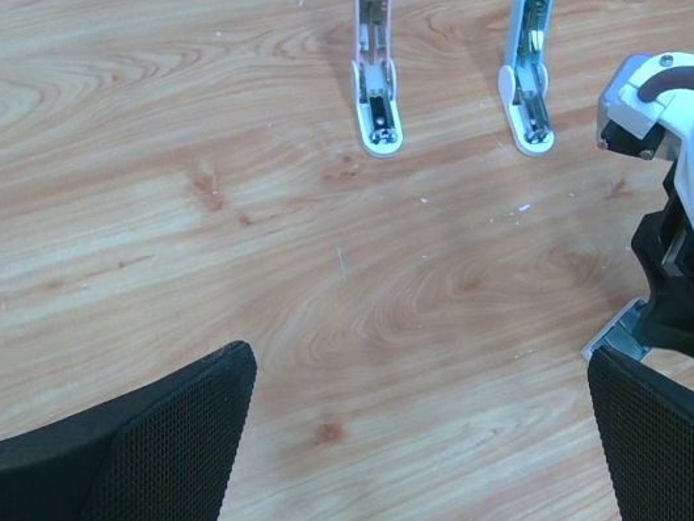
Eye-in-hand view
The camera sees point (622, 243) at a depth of 38 centimetres.
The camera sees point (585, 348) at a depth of 35 centimetres.
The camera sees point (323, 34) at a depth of 42 centimetres.
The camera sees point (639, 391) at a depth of 11 centimetres.
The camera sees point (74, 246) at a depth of 36 centimetres.
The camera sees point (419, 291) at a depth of 36 centimetres.
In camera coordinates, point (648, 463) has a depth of 10 centimetres.
